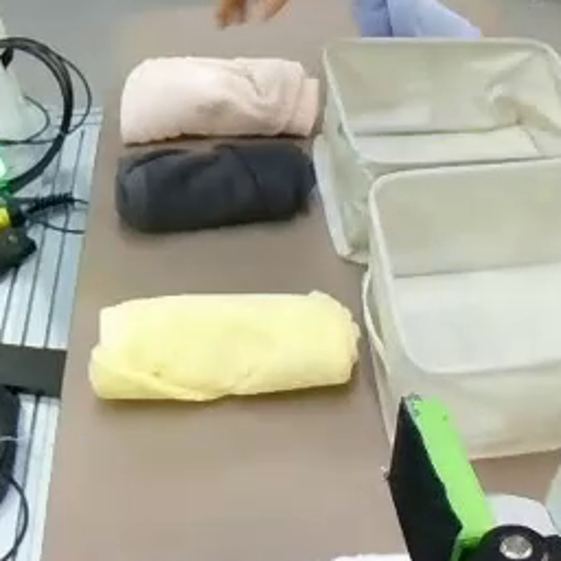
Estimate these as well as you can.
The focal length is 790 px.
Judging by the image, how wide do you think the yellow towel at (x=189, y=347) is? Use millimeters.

Approximately 84 mm

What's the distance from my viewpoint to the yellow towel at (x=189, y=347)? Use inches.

Approximately 25.7 in

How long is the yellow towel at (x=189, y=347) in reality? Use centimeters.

Approximately 22.2 cm

